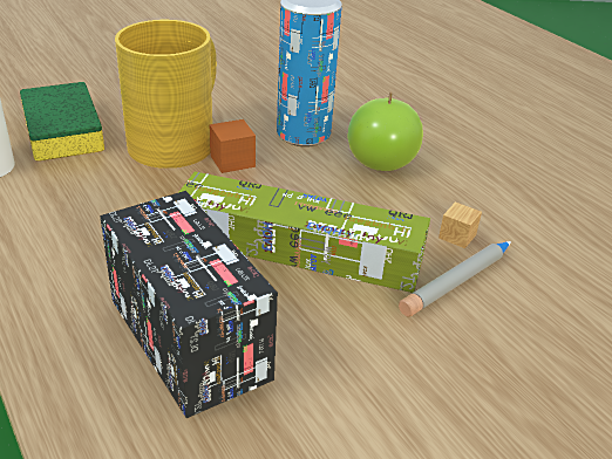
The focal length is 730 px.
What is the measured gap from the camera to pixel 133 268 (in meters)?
0.435

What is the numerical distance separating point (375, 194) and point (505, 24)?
468mm

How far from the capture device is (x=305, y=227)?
0.531 meters

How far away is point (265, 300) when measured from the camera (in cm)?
41.5

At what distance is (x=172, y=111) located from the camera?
24.65 inches

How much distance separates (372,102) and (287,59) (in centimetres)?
8.4

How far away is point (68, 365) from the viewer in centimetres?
46.1

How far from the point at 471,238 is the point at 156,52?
12.95 inches

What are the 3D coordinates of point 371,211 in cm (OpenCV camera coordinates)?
(4.9, -1.4, 55.2)

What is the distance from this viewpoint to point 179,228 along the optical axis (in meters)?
0.459

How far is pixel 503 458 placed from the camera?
0.424 meters

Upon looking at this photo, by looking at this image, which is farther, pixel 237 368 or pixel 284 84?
pixel 284 84

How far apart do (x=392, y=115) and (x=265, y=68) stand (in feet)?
0.829

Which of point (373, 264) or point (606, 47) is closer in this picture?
point (373, 264)

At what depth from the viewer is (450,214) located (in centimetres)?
58.1

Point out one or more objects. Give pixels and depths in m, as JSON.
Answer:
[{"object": "box", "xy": [191, 301], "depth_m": 0.406}, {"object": "cube", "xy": [460, 225], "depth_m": 0.576}, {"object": "can", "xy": [307, 66], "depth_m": 0.648}]

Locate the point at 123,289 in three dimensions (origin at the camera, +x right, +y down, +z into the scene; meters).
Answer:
(-0.119, 0.039, 0.472)

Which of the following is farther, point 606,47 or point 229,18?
point 606,47
